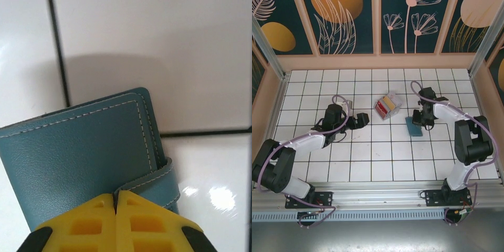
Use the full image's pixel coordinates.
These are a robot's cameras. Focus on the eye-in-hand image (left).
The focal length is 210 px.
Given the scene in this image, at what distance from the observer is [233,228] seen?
126 millimetres

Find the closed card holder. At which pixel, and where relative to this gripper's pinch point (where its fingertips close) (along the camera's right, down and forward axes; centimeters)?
[79, 157], offset (-1.6, -2.1, -0.1)

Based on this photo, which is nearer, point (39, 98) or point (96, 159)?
point (96, 159)

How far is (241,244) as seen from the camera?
5.03 inches

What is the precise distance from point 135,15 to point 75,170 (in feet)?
0.267

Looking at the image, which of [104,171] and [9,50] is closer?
[104,171]

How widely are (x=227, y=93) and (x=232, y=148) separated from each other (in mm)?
30

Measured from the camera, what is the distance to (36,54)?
0.117m

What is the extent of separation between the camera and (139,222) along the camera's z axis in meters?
0.071

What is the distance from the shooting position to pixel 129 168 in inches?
3.88

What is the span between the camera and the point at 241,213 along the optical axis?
123 millimetres

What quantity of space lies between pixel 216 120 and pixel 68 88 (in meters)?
0.084

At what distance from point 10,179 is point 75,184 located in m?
0.031

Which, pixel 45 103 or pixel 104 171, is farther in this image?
pixel 45 103

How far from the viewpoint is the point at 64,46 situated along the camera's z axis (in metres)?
0.114

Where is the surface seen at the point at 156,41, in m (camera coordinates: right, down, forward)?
(0.015, -0.043, 0.106)

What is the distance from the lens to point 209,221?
0.127m

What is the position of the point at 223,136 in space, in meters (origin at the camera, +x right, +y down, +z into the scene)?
(0.052, 0.005, 0.114)
